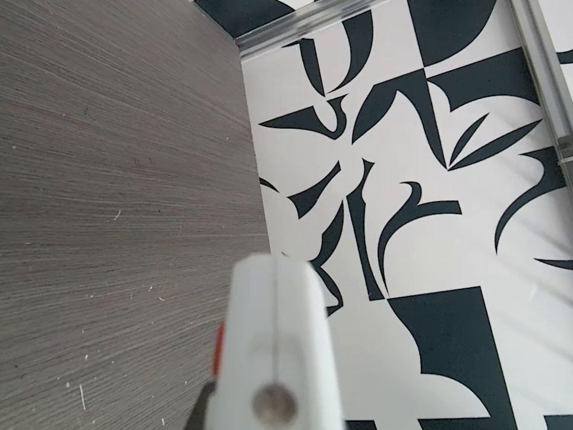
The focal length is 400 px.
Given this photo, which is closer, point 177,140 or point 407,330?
point 177,140

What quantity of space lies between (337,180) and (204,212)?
277 millimetres

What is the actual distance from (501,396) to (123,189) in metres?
0.57

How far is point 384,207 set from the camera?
0.66 metres

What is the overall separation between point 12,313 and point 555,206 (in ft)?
2.10

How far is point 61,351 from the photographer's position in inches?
10.89

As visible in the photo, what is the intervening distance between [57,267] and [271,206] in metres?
0.46

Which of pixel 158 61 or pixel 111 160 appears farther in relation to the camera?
pixel 158 61

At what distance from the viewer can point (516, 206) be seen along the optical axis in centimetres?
59.0

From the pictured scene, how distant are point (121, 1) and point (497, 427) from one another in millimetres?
705

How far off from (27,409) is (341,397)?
0.52 metres

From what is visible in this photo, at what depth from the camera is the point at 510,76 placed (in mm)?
596

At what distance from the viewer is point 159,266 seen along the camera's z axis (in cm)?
39.0

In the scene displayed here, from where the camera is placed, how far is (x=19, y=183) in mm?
265

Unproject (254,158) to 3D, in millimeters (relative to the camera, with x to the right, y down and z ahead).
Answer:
(-55, -91, 667)

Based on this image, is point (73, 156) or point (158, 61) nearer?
point (73, 156)

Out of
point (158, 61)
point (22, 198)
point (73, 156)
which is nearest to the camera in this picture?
point (22, 198)

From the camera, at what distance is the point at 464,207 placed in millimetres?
613

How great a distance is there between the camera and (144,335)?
35.5 centimetres

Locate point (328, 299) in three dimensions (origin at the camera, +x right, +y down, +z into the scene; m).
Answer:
(0.069, 0.128, 0.681)

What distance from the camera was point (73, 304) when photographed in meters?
0.29

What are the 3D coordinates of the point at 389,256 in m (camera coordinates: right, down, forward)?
(0.162, 0.058, 0.649)

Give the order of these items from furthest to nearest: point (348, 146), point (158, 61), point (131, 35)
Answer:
point (348, 146) → point (158, 61) → point (131, 35)
